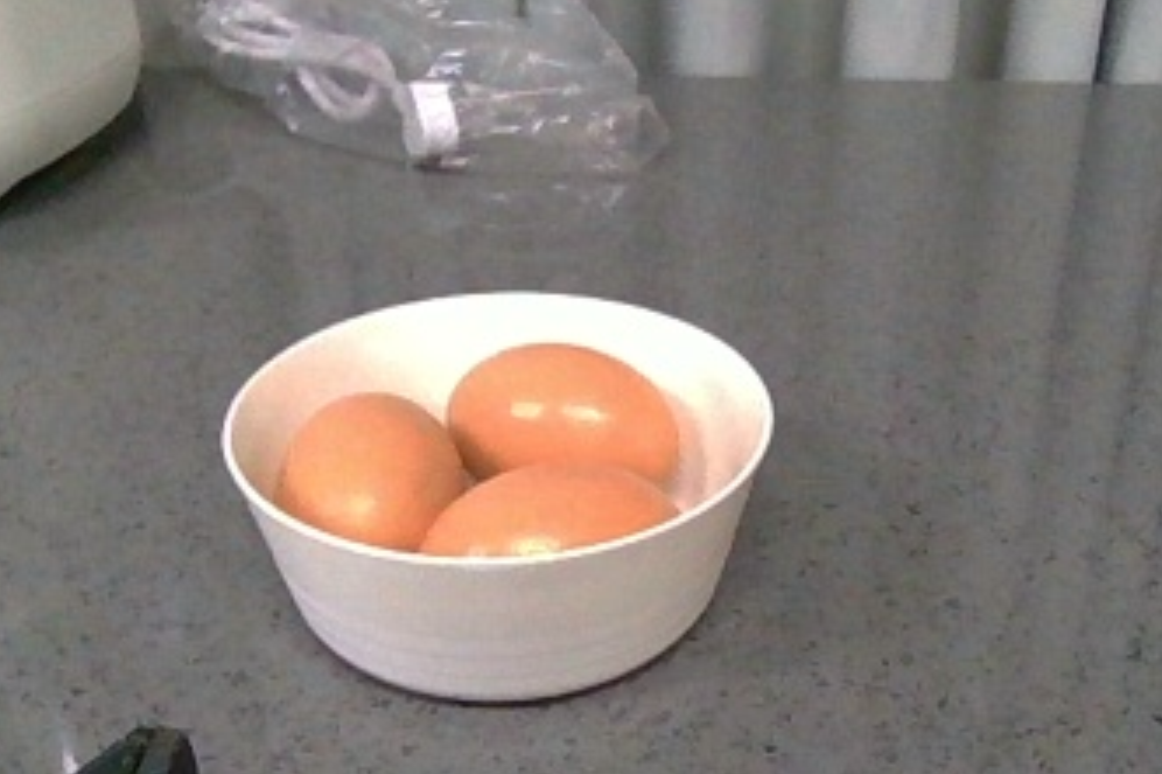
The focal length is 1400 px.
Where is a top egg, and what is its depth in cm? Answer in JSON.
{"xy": [547, 401], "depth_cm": 32.4}
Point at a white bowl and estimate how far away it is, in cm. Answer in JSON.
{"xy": [470, 628], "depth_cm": 26.9}
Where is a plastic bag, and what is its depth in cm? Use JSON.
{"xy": [386, 68], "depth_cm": 61.8}
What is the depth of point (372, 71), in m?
0.627
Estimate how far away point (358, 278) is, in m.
0.485
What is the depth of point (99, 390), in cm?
41.0
